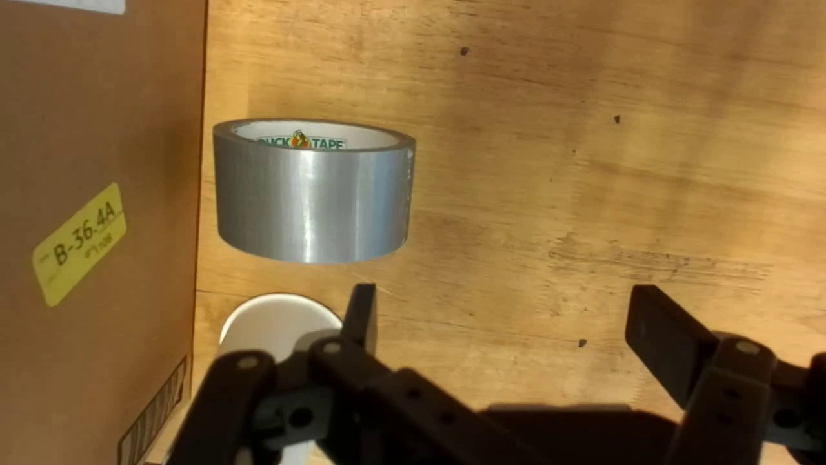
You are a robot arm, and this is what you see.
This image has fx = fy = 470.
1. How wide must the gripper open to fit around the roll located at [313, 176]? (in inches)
3.3 inches.
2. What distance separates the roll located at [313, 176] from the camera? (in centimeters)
18.1 centimeters.
